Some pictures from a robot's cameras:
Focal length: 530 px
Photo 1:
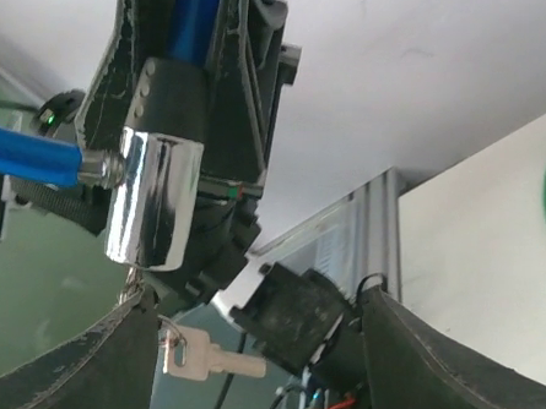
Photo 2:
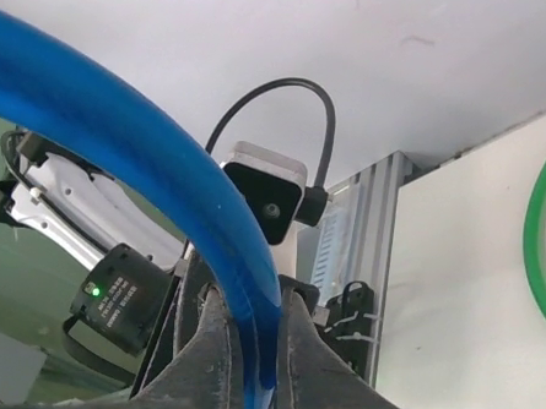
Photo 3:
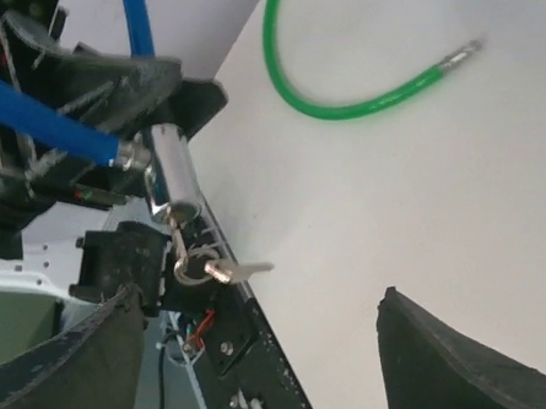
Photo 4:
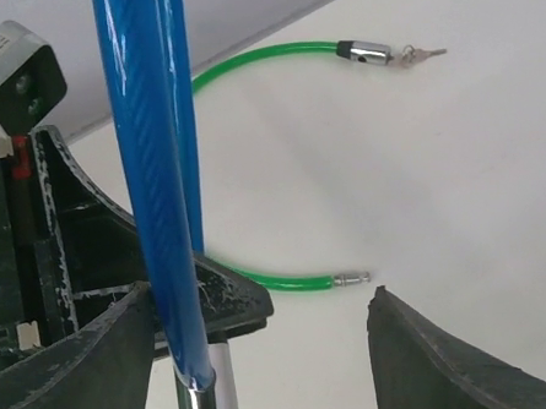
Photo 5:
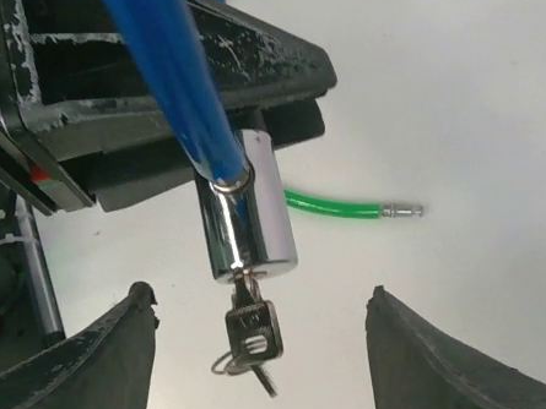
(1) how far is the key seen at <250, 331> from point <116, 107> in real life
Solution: 6.7 centimetres
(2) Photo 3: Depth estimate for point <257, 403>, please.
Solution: 49.1 centimetres
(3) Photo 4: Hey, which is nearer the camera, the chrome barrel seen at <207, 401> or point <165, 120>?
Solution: Point <165, 120>
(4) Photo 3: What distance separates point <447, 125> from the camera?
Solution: 41.5 centimetres
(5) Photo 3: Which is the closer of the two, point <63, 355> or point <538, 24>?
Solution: Point <63, 355>
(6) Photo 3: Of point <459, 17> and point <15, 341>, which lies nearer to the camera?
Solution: Point <459, 17>
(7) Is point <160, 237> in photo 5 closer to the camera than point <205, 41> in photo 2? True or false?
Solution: True
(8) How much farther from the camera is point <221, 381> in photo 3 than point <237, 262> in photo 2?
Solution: 43.5 centimetres
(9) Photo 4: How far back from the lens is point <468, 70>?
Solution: 57.3 centimetres
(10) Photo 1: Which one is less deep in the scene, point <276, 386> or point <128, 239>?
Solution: Point <128, 239>
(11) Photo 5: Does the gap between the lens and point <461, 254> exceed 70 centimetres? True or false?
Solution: False
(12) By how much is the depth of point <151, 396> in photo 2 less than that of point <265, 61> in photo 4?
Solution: 56.3 centimetres
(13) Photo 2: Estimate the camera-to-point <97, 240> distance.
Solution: 43.1 centimetres
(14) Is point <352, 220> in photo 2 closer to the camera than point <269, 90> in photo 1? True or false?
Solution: False
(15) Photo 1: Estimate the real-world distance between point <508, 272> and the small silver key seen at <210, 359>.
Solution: 37.5 centimetres
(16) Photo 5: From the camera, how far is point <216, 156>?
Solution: 12.2 centimetres
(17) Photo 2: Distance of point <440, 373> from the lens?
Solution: 46.1 centimetres
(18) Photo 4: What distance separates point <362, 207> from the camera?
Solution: 51.2 centimetres
